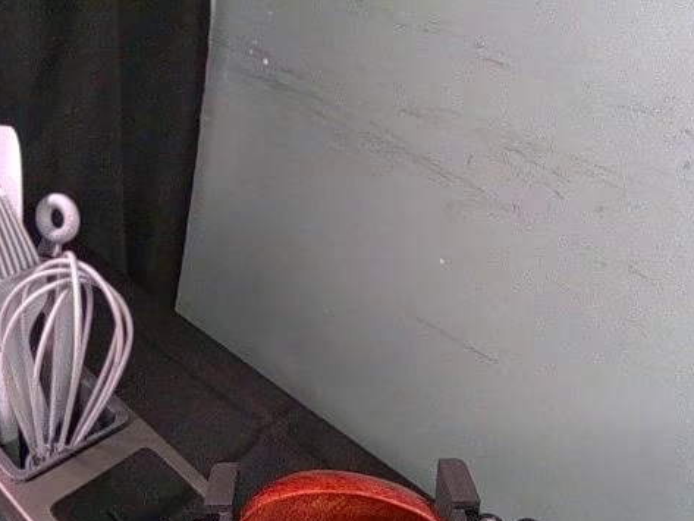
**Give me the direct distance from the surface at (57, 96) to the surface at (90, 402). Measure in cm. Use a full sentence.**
Measured in 3D, the distance from the surface at (57, 96) to the surface at (90, 402) is 65.0 cm.

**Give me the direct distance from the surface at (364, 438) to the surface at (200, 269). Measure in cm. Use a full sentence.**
Measured in 3D, the distance from the surface at (364, 438) to the surface at (200, 269) is 38.1 cm.

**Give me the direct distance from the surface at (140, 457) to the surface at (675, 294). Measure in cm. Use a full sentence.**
Measured in 3D, the distance from the surface at (140, 457) to the surface at (675, 294) is 55.8 cm.

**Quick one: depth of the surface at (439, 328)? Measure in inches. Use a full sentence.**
Relative to the camera, the surface at (439, 328) sits at a depth of 29.6 in.

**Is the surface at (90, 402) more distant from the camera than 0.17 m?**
yes

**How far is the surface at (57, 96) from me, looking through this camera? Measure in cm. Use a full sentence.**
In camera coordinates, the surface at (57, 96) has a depth of 73.6 cm.

